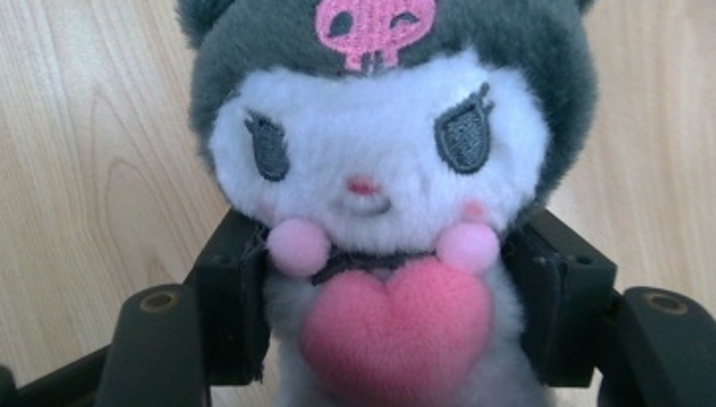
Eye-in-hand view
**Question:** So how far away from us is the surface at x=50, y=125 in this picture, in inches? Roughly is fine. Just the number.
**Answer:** 7

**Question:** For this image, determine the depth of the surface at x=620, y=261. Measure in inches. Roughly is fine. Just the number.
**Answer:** 7

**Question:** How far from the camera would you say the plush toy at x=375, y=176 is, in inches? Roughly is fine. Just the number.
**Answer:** 3

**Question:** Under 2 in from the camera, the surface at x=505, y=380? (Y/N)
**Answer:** N

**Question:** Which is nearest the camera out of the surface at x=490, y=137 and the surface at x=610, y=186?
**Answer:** surface at x=490, y=137

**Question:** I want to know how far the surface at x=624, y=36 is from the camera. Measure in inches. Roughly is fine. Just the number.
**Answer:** 7

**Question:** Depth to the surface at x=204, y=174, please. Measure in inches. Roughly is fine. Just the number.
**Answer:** 7

